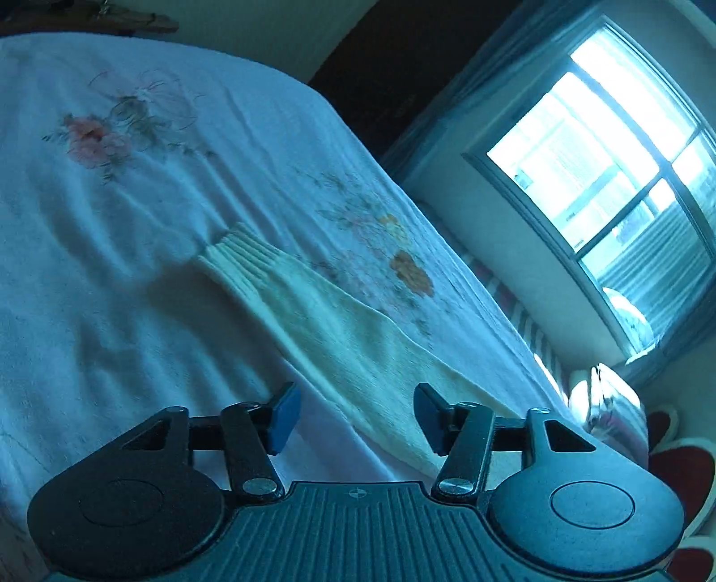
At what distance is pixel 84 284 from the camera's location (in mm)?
101

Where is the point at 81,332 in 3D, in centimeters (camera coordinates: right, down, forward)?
(-10.1, 0.8, 9.2)

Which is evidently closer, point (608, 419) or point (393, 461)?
point (393, 461)

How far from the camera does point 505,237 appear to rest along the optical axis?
1709 millimetres

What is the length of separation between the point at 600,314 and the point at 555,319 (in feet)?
0.948

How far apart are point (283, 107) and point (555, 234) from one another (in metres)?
1.749

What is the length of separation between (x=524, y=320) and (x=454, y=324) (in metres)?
1.577

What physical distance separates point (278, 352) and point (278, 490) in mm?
94

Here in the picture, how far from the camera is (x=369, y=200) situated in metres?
0.346

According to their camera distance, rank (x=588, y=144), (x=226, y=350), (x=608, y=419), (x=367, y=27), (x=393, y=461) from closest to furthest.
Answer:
1. (x=226, y=350)
2. (x=393, y=461)
3. (x=608, y=419)
4. (x=588, y=144)
5. (x=367, y=27)

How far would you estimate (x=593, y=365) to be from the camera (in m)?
1.609

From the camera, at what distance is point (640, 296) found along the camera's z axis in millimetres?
2336

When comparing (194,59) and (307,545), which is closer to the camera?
(307,545)

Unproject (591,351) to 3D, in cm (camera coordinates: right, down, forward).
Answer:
(137.4, 23.9, 160.4)

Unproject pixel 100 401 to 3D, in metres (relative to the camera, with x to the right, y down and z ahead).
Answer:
(-0.086, 0.031, 0.085)

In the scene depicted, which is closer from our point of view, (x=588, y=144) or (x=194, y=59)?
(x=194, y=59)

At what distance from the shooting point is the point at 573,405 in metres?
1.300

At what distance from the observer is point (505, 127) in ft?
5.177

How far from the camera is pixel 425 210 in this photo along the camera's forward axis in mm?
1717

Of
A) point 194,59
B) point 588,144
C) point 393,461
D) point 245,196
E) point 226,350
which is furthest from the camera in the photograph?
point 588,144

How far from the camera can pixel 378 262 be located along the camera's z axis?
272 millimetres

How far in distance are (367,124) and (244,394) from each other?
2082 millimetres

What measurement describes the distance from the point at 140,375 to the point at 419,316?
20.8cm
